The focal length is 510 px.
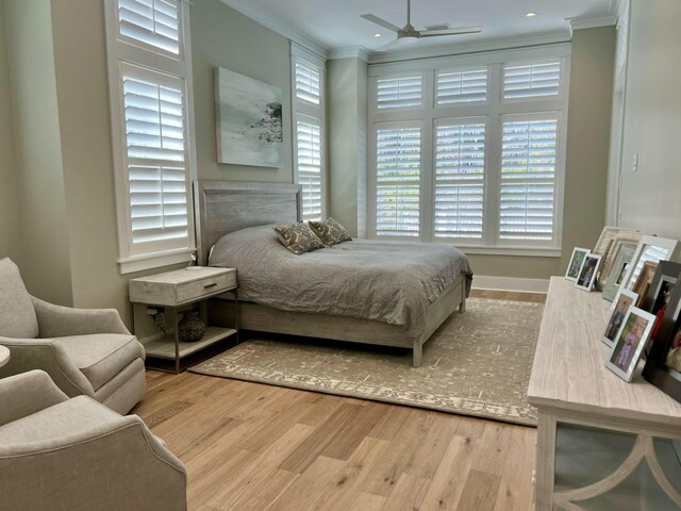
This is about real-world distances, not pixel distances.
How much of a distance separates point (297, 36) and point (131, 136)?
2881 millimetres

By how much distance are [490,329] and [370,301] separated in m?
1.49

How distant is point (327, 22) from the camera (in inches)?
215

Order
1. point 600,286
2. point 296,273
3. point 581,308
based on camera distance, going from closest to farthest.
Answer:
1. point 581,308
2. point 600,286
3. point 296,273

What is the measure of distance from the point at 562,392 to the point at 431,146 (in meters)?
5.62

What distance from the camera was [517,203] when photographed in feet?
20.5

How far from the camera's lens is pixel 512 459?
2354 millimetres

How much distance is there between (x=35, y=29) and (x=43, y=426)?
8.41ft

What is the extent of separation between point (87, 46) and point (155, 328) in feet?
6.75

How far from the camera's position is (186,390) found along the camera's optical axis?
3209mm

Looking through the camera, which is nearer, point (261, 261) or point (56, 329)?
point (56, 329)

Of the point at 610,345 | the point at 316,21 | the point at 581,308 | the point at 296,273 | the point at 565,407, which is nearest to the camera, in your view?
the point at 565,407

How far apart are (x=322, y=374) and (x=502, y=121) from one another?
4223 millimetres

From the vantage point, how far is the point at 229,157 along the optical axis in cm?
466

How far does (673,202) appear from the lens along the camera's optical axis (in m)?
2.03

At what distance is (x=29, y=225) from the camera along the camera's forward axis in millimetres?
3344

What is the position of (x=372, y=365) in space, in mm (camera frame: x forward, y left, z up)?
(3645, -232, -787)

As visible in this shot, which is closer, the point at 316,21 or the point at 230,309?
the point at 230,309

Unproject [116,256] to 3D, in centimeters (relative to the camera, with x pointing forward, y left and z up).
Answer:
(357, 157, 0)

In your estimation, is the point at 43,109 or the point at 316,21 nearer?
the point at 43,109

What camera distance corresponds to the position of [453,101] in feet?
21.1

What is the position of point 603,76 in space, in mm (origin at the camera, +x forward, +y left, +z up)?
(5387, -2780, 1893)

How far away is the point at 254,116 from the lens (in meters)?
5.02
